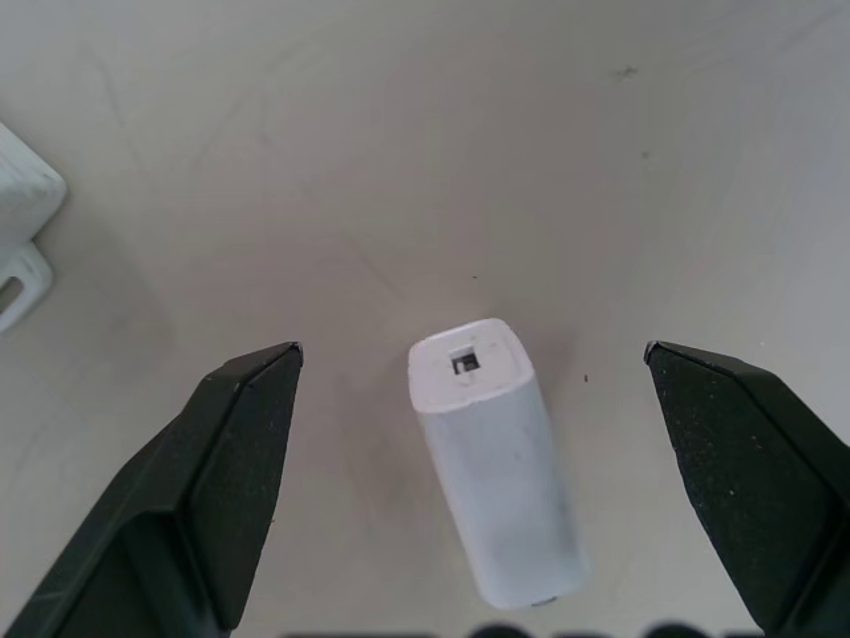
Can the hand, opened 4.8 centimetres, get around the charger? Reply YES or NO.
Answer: YES
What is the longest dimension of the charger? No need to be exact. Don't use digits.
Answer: six centimetres
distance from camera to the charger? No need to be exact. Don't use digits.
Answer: ten centimetres
